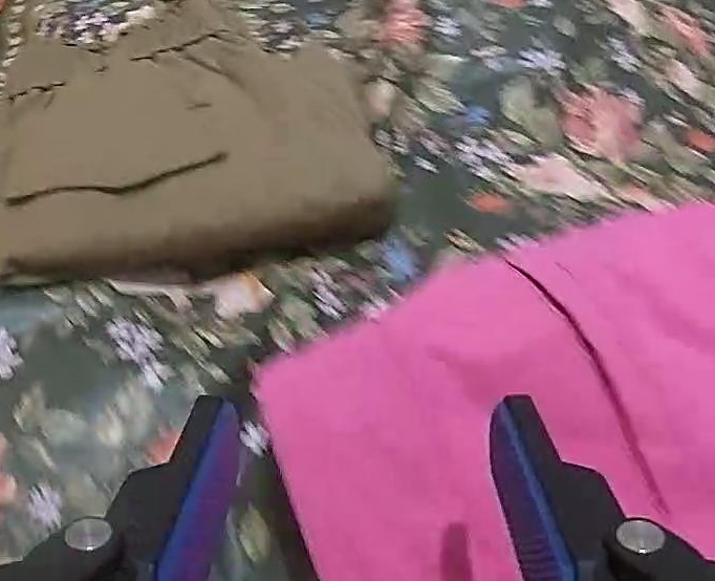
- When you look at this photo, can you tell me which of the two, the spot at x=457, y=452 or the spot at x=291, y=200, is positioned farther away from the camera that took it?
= spot at x=291, y=200
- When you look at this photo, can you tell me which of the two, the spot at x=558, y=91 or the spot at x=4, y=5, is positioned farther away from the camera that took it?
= spot at x=4, y=5
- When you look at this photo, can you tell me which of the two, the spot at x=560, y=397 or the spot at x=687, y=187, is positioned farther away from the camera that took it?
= spot at x=687, y=187
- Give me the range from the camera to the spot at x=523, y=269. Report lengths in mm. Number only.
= 207
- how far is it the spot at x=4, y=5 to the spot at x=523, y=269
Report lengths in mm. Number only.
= 593
